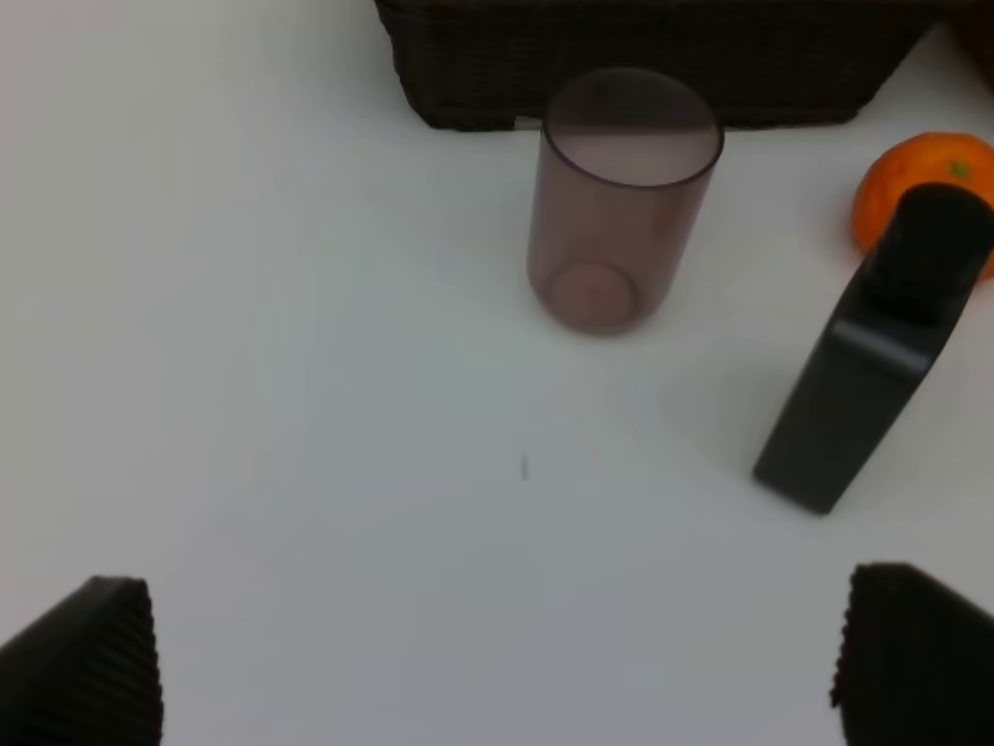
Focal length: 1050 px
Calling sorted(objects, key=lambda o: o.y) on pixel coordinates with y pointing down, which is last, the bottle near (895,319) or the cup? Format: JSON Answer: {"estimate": "the bottle"}
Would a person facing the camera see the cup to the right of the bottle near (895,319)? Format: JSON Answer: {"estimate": "yes"}
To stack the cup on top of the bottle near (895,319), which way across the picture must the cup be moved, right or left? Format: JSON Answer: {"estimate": "right"}
